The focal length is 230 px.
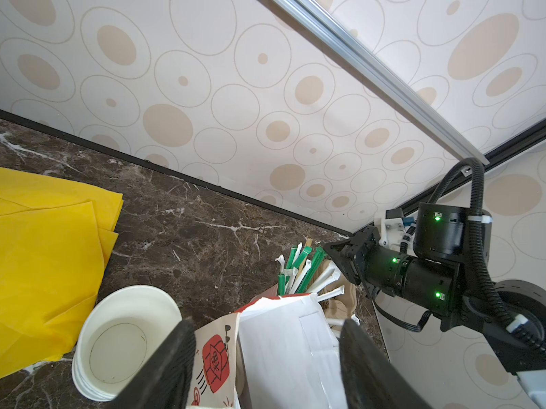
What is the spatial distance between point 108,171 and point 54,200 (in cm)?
15.3

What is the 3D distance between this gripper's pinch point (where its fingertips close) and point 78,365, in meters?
0.192

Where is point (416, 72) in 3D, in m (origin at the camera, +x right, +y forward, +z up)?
(0.280, 0.457, 0.242)

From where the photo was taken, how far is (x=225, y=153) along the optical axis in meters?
0.586

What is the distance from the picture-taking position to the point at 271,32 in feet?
1.274

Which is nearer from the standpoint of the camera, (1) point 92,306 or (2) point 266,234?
(1) point 92,306

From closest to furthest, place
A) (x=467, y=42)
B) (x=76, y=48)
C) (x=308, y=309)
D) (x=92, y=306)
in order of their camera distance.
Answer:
(x=308, y=309), (x=92, y=306), (x=76, y=48), (x=467, y=42)

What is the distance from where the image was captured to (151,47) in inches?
15.34

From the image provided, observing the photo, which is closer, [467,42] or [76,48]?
[76,48]

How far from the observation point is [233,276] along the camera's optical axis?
1.717 feet

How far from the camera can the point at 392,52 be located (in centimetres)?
42.3

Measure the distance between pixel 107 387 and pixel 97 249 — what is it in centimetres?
17.9

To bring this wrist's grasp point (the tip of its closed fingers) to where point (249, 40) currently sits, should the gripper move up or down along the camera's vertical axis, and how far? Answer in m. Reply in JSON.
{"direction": "up", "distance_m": 0.317}

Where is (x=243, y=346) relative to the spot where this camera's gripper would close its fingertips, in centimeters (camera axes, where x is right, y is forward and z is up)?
(-4.9, 30.0, -18.0)

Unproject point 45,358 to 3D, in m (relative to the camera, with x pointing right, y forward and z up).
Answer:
(-0.265, 0.258, -0.168)

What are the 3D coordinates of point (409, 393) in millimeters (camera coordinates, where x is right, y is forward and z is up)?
(37, 63, -48)

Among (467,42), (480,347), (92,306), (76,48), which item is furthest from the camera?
(480,347)

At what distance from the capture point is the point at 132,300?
242mm

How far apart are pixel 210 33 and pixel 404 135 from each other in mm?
493

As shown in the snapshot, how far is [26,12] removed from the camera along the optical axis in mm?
336

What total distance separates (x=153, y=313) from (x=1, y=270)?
0.687 ft

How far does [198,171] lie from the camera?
0.620m

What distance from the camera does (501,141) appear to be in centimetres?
62.0

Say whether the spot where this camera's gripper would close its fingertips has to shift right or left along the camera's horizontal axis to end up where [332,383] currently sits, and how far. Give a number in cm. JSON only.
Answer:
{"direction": "right", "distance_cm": 7.2}

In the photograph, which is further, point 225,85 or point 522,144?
point 522,144

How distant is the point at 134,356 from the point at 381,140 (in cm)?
64.0

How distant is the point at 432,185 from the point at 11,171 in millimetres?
994
